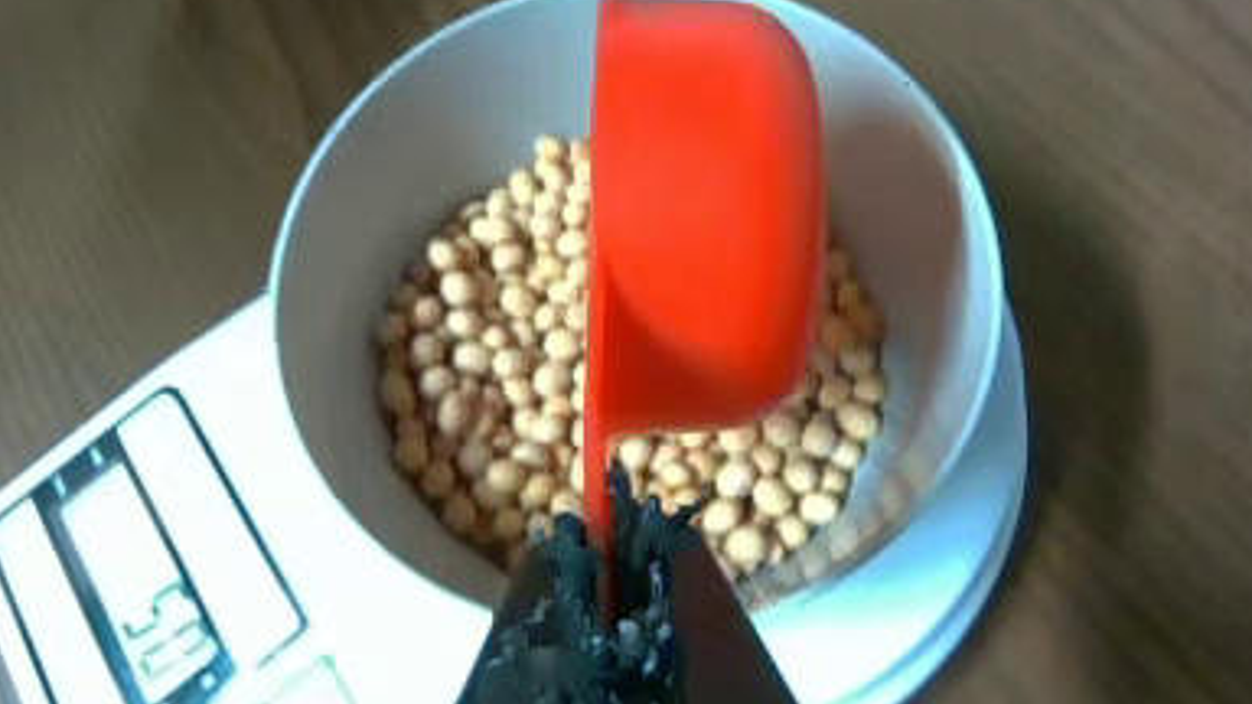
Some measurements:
Exceeds 70mm in width: the scoop? (yes/no)
=> No
What length does the scoop have?
=> 57mm
What's the camera's distance to the bowl?
=> 184mm
Along the viewing direction, how far away is the scoop?
=> 127mm
